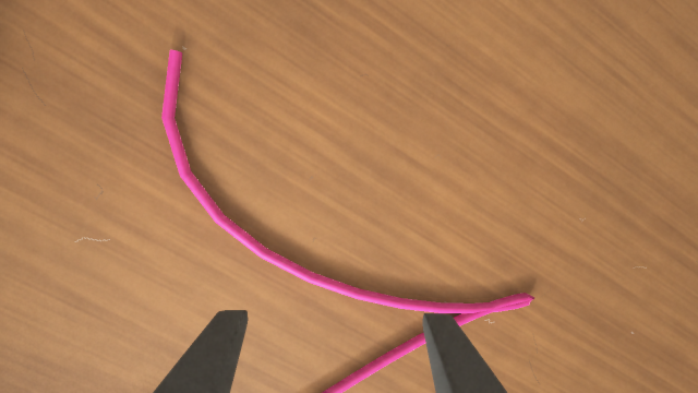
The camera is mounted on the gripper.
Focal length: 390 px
(1) Point (x=280, y=177) vs point (x=516, y=385): is the first one farther from the camera? (Y/N)
Solution: N
(2) Order point (x=74, y=90) and point (x=498, y=278) by distance to the camera: which is closest?
Solution: point (x=74, y=90)
(3) i need the depth for point (x=5, y=133)
Solution: 177 mm
(4) Estimate how far from the lens point (x=155, y=294) is.
Solution: 194 mm
(5) Estimate the distance from the camera to point (x=277, y=143).
Solution: 196 mm
